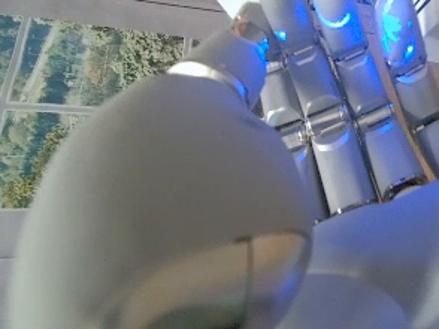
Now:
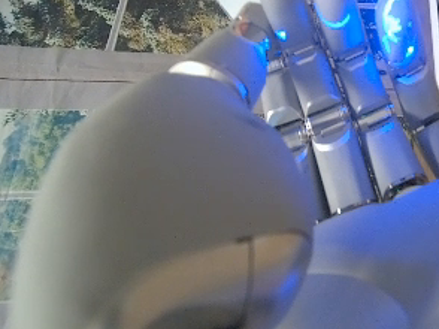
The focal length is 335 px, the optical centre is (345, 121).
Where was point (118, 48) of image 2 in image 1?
out of view
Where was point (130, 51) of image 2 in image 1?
out of view
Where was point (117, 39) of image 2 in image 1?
out of view
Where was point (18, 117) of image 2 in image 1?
out of view
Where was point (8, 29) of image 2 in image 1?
out of view
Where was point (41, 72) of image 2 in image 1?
out of view
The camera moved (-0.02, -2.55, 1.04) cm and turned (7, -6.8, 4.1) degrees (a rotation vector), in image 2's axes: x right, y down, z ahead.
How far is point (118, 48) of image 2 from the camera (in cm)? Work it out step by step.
Match in image 1: out of view, so can't triangulate
Estimated depth ≈ 53.2 cm
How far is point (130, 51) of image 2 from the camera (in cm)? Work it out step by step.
Match in image 1: out of view, so can't triangulate
Estimated depth ≈ 53.4 cm
